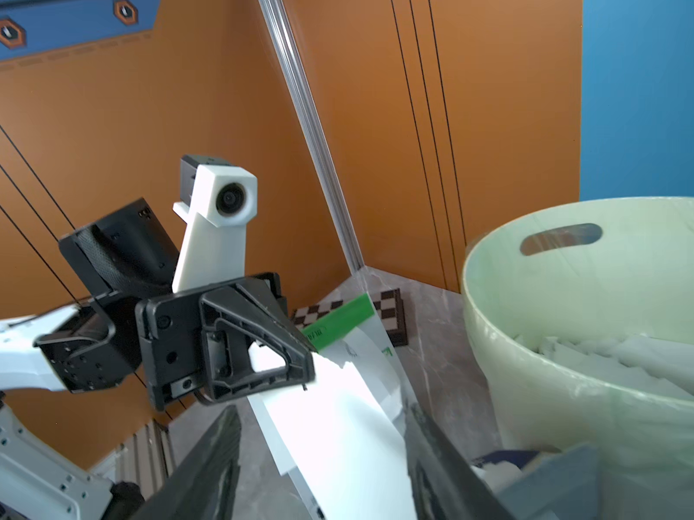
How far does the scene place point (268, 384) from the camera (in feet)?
0.52

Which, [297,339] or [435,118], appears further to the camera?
[435,118]

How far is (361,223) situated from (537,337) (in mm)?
590

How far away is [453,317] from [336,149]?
20.92 inches

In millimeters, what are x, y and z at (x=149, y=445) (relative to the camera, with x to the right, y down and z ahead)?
(-461, 402, 649)

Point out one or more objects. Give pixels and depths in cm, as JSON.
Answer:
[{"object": "receipt", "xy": [336, 424], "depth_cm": 14.6}]

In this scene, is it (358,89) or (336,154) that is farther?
(336,154)

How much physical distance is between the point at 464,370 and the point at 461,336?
0.09m

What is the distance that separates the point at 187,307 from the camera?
16.7 centimetres

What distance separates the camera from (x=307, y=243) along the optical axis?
92.1cm

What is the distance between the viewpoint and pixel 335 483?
0.478 feet

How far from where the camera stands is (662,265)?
0.35 meters

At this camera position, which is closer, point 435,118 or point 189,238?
point 189,238

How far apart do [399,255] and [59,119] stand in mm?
835

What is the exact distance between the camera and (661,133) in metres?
0.40

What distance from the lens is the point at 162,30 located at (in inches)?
23.24

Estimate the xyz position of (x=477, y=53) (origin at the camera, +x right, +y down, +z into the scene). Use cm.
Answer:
(20.9, -31.4, 48.6)

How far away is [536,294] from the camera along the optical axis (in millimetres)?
422
